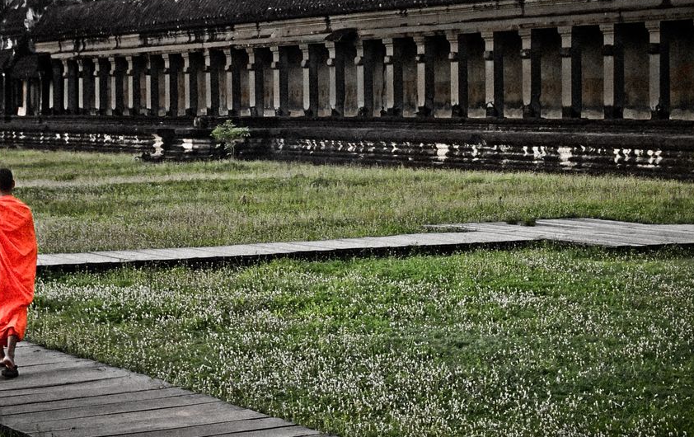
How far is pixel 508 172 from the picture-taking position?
28.8 meters

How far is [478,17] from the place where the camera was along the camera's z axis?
33.1 m

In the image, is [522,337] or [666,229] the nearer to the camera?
[522,337]

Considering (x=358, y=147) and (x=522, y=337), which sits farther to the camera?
(x=358, y=147)

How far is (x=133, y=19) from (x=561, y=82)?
18926mm

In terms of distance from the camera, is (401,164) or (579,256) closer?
(579,256)

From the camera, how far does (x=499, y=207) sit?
19.4 m

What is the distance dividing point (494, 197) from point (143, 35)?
26489 millimetres

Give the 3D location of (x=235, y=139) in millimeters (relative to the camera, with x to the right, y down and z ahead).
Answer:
(-3202, -2257, 35850)

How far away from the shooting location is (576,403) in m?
7.61

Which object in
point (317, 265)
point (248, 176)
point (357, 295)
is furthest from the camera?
point (248, 176)

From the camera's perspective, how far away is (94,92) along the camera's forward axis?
49690mm

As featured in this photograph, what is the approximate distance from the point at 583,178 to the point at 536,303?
14871mm

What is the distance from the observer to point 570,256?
14095 mm

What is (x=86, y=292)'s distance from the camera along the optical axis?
459 inches

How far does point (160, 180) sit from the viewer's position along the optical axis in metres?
27.2

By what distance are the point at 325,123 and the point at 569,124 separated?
959cm

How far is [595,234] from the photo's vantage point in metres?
15.8

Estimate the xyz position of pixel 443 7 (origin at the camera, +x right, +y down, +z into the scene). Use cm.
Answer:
(261, -570, 3384)

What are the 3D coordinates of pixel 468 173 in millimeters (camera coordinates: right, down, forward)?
(2702, -999, 27944)

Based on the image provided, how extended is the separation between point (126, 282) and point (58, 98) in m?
40.7

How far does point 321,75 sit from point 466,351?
32.2 meters

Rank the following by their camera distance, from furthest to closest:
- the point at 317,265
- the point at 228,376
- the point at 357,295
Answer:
the point at 317,265
the point at 357,295
the point at 228,376
